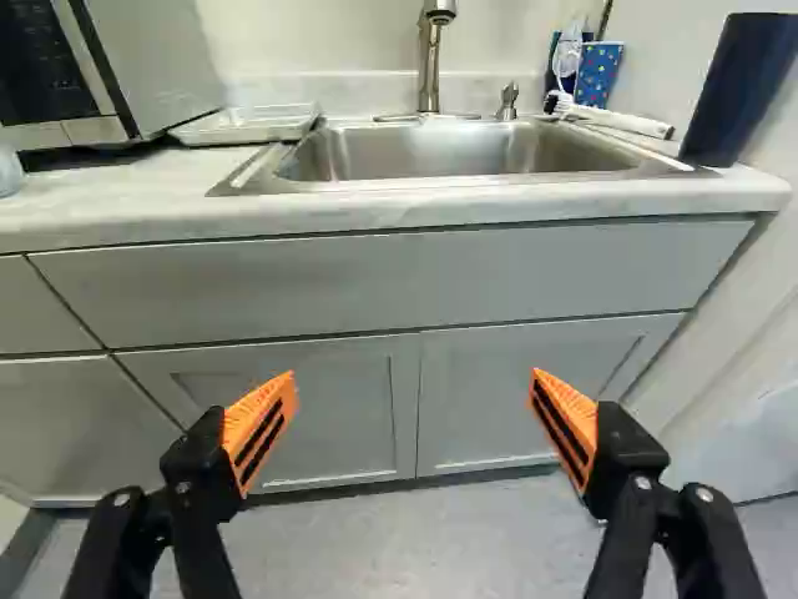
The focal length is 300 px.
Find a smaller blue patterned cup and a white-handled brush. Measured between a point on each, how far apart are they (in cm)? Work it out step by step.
Smaller blue patterned cup: at (599, 74), depth ≈ 62.6 cm
White-handled brush: at (620, 121), depth ≈ 59.4 cm
Difference across the image ≈ 12.6 cm
Depth difference = 62.6 - 59.4 = 3.2 cm
Distance = √(difference across the image² + depth difference²) = √(12.6² + 3.2²) = 13.0 cm
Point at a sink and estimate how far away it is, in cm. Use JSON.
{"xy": [461, 149], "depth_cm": 71.4}
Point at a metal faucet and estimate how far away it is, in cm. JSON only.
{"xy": [430, 64], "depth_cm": 63.5}
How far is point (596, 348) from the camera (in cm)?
55.4
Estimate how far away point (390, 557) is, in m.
0.742
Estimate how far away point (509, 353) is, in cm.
52.4
